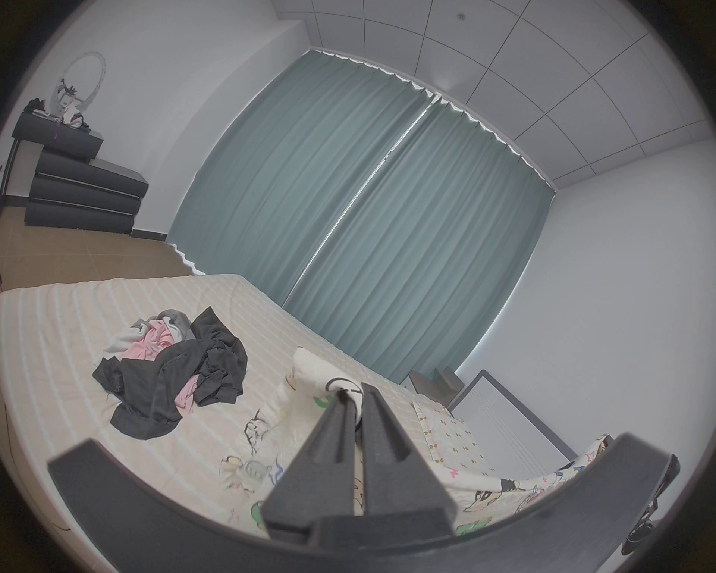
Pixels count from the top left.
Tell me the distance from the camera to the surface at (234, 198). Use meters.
1.54

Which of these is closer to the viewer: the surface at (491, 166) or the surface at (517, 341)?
surface at (517, 341)

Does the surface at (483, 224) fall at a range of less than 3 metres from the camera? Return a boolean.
true

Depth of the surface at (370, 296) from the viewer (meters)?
1.58

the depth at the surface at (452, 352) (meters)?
1.64

